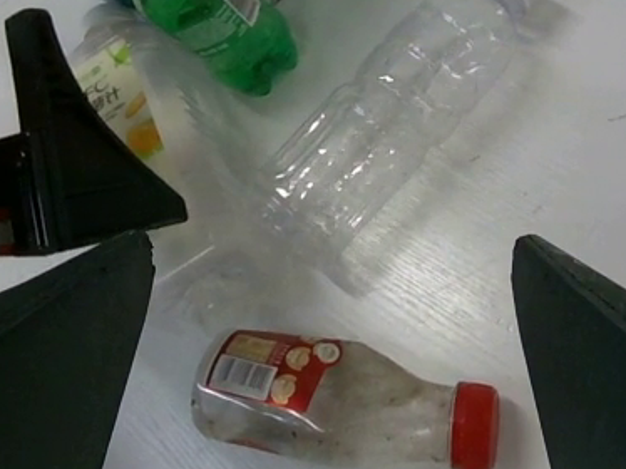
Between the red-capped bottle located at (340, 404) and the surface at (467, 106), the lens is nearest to the red-capped bottle located at (340, 404).
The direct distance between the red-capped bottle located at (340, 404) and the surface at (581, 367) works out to 224 mm.
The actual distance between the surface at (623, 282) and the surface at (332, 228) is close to 163 mm.
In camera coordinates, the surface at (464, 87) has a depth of 382 mm.
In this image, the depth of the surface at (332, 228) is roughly 394 mm.
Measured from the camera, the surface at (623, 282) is 321 mm away.
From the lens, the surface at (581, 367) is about 104 mm away.
